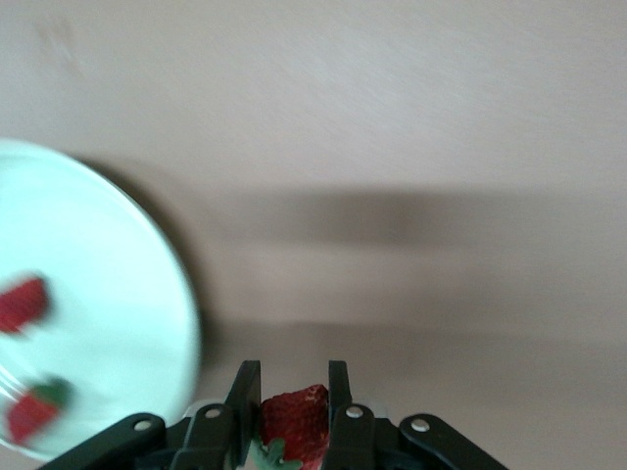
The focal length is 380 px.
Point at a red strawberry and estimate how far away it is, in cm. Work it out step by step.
Location: (24, 303)
Endpoints: (24, 281), (24, 325)
Apparent span = 325 − 281 = 44 px
Physical span ≈ 2.7 cm
Depth = focal length × physical span ÷ apparent span = 380 × 2.7 ÷ 44 = 23.3 cm
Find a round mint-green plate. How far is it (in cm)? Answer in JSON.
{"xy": [116, 333], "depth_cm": 23.8}
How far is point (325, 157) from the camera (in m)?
0.198
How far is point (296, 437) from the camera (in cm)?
13.6
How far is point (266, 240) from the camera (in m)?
0.213
